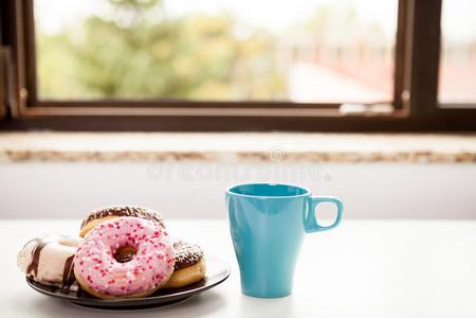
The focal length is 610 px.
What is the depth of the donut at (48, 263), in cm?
61.7
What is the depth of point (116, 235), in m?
0.593
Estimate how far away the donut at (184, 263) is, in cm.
62.8
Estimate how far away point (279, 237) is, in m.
0.638
